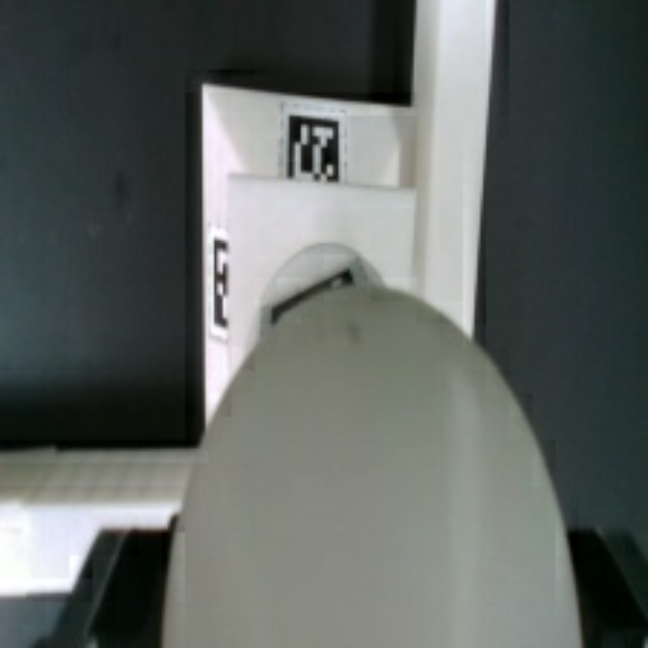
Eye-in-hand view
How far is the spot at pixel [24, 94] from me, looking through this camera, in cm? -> 18.0cm.
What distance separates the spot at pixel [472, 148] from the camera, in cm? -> 17.0cm.
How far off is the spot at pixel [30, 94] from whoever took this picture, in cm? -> 18.0cm.
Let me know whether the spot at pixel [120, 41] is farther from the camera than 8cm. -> Yes.
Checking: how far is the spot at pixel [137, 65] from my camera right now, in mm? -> 183mm.
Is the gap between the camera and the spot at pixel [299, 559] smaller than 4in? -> Yes.
